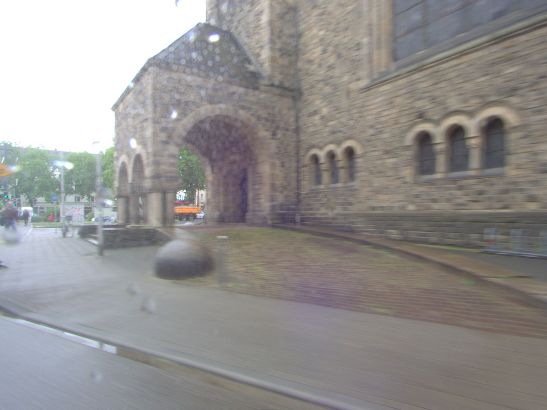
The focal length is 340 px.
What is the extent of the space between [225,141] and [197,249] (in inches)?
456

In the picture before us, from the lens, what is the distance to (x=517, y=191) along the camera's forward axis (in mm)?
9218

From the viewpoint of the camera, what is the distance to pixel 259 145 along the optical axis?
1572cm

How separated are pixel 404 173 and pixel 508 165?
3.06m

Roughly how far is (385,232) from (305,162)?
17.8 ft

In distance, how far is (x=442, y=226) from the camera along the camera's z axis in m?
10.8

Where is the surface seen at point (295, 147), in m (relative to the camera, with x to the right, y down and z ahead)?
(1.05, -2.72, 16.50)

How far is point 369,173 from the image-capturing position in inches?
520

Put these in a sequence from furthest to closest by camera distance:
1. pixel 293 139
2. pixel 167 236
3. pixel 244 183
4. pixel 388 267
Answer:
pixel 244 183, pixel 293 139, pixel 167 236, pixel 388 267

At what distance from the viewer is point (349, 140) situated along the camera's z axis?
14.0 metres

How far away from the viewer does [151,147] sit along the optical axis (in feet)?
41.2

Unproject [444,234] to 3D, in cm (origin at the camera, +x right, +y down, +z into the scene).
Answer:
(540, 91, 1072)

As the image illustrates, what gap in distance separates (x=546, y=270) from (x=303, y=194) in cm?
1029

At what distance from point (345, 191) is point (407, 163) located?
2942 millimetres

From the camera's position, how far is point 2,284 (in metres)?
6.47

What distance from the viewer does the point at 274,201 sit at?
51.6ft

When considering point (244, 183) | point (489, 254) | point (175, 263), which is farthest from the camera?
point (244, 183)

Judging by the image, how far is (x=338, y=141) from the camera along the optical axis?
567 inches

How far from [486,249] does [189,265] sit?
780 centimetres

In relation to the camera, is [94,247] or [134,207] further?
[134,207]

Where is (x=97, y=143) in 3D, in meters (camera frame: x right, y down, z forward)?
(-5.28, -1.78, 9.95)

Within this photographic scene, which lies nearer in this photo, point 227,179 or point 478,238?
point 478,238

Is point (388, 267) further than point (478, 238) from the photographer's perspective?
No
